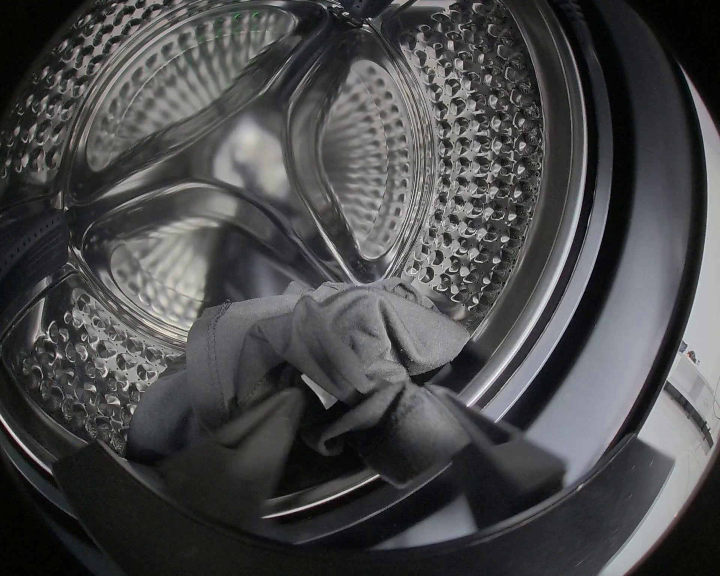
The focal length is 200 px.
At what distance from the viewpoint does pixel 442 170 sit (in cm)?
26.0

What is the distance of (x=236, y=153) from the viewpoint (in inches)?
5.76

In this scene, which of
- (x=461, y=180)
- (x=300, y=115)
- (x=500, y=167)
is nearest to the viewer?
(x=300, y=115)

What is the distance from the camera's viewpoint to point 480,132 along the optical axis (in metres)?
0.184

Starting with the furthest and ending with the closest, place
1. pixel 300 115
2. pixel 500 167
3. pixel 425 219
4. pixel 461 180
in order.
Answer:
pixel 425 219
pixel 461 180
pixel 500 167
pixel 300 115

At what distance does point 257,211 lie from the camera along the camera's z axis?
187 mm

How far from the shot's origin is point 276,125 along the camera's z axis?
0.486 ft

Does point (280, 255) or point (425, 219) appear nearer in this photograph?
point (280, 255)

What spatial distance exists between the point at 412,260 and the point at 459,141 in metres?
0.193

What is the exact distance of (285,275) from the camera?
244 mm

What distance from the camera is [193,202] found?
152mm

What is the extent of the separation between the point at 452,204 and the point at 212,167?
0.308 meters

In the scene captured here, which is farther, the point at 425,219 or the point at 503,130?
the point at 425,219

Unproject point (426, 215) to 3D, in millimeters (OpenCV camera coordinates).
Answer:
(106, -115, 292)

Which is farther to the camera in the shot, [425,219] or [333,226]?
[425,219]

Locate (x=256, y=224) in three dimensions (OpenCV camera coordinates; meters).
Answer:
(-0.115, -0.069, 0.195)

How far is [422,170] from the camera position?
0.274 meters

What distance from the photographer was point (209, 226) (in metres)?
0.175

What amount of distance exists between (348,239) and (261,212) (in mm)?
118

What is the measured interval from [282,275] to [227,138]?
0.168 m

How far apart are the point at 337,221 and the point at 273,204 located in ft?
0.262

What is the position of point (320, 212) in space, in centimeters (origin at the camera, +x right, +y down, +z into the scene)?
(-4.7, -8.9, 21.9)

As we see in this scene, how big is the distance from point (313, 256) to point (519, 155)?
0.924 ft
